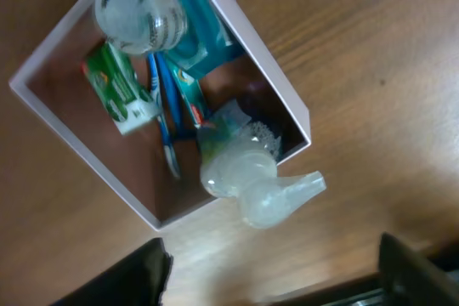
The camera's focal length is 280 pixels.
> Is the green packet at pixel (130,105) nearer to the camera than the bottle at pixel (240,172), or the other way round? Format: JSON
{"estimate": "bottle"}
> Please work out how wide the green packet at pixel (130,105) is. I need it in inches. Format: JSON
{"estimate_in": 1.8}
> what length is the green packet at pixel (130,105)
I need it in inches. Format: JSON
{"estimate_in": 3.4}
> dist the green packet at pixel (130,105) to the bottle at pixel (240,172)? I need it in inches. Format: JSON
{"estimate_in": 6.6}
